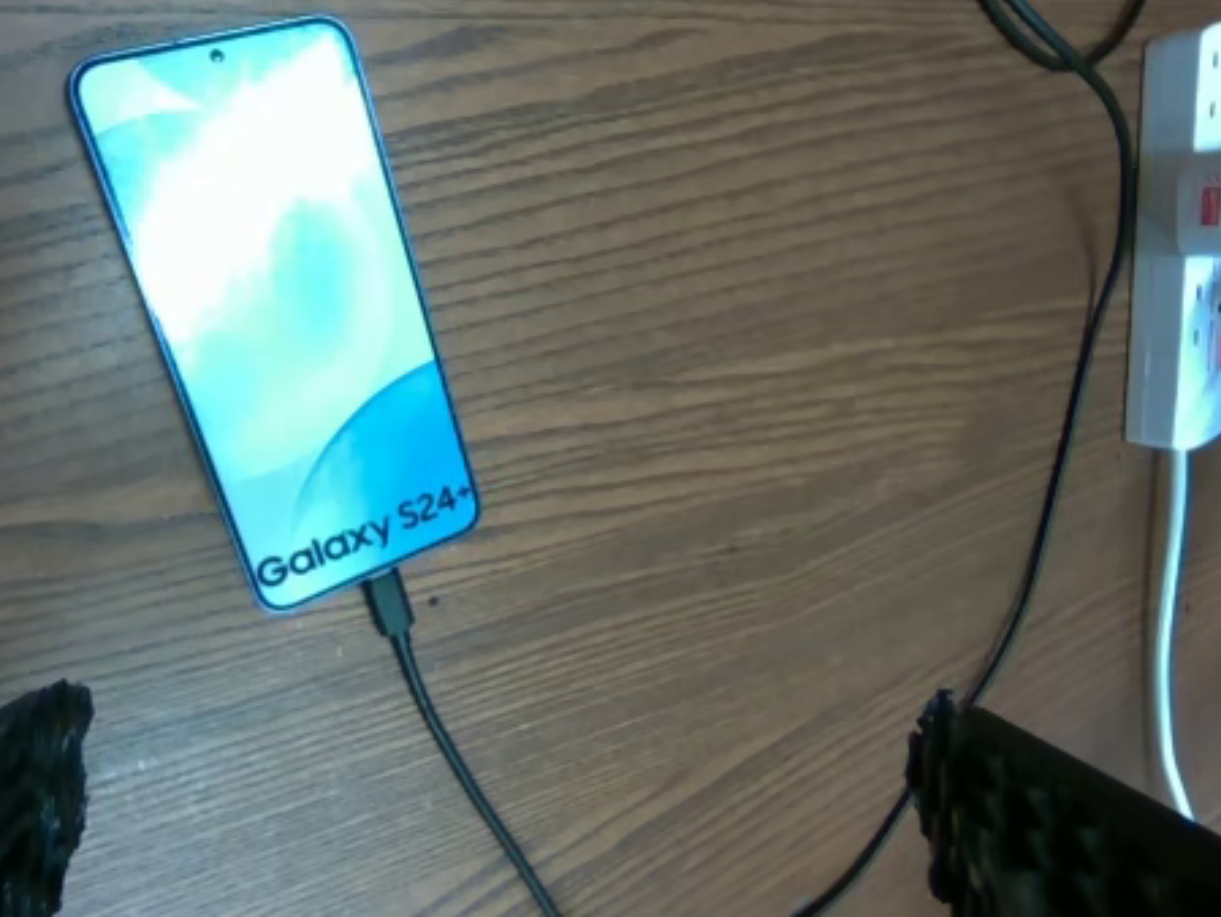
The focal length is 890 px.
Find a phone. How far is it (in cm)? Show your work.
Position in the image: (226, 118)
Edge pixels: (200, 39), (392, 564)
Size in pixels = √((392 - 200)² + (564 - 39)²) = 559 px
Actual size ≈ 15.6 cm
Depth = focal length × actual size / size in pixels = 890 × 15.6 / 559 = 24.8 cm
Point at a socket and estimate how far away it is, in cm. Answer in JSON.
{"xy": [1203, 63], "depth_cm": 40.3}
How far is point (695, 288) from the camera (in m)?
0.321
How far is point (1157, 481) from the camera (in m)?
0.490
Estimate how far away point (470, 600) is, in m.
0.299
